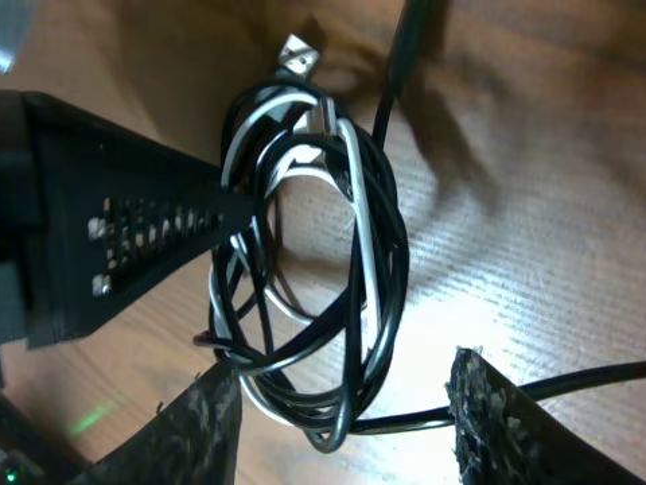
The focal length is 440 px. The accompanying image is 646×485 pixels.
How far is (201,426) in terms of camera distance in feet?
0.241

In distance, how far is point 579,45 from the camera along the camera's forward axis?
0.414 feet

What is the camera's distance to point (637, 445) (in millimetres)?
153

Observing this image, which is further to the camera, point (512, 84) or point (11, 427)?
point (11, 427)

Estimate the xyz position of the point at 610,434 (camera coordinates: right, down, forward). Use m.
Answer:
(0.106, 0.071, 0.157)

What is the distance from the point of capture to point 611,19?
0.396 feet

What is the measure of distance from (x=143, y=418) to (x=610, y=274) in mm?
315

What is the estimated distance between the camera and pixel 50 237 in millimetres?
124

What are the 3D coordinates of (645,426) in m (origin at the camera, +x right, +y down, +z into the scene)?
(0.114, 0.065, 0.150)

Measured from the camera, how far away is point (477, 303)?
6.60 inches

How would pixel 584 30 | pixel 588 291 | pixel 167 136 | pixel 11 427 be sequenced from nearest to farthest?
pixel 584 30 < pixel 588 291 < pixel 167 136 < pixel 11 427

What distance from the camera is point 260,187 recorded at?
7.24 inches

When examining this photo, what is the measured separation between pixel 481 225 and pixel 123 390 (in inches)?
11.35

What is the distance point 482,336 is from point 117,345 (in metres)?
0.251

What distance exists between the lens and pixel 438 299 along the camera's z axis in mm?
175

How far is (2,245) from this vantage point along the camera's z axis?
0.116 m

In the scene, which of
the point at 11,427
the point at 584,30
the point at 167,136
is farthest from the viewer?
the point at 11,427

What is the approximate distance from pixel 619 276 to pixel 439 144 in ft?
0.244

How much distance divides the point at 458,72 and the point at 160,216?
11.1cm

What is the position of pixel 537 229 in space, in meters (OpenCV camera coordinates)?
(0.074, -0.004, 0.148)

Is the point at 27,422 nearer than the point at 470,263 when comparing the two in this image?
No

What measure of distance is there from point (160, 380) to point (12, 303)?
19.5 centimetres
